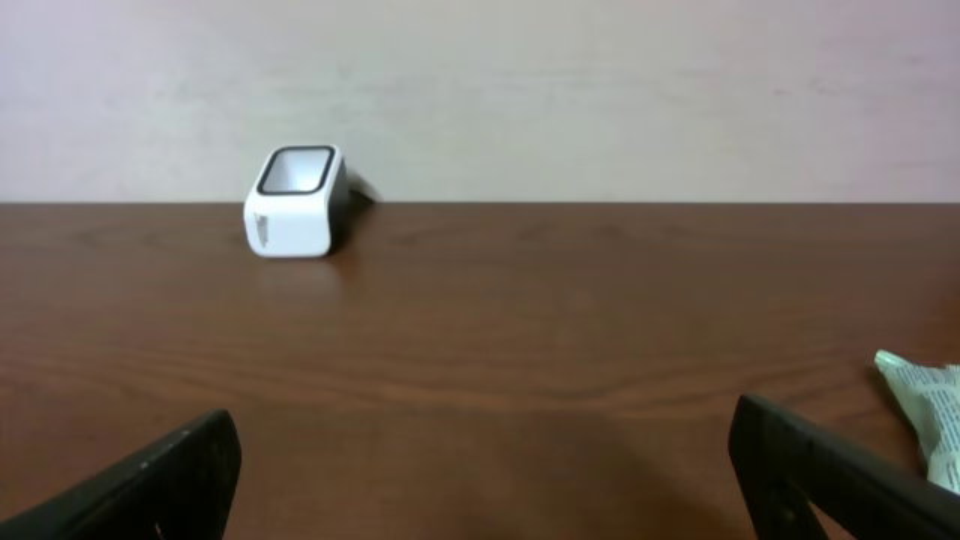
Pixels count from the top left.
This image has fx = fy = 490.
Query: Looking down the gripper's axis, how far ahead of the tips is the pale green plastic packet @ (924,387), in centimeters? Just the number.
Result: 16.3
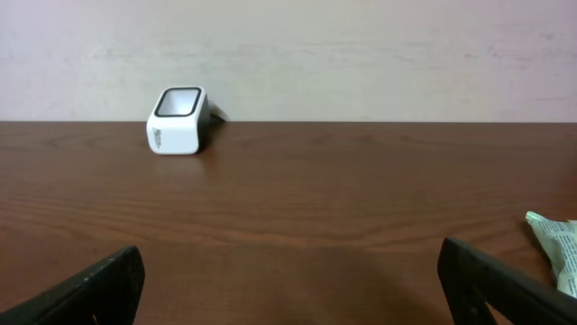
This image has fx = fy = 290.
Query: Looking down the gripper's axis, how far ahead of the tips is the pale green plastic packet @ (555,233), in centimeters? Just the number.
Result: 16.4
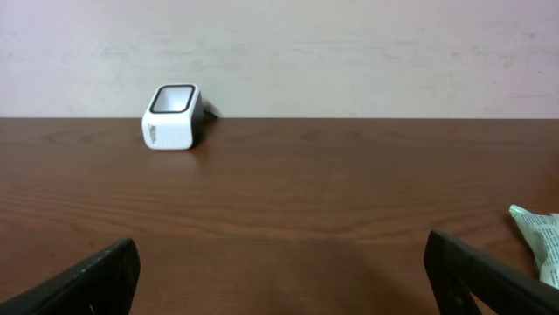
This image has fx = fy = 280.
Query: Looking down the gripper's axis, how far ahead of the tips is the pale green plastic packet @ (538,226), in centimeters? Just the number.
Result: 16.4
